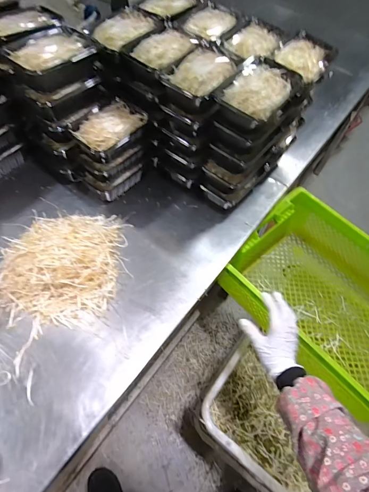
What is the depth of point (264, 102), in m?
0.60
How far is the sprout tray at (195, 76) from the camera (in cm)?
64.5
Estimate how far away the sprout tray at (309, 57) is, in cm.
70.2
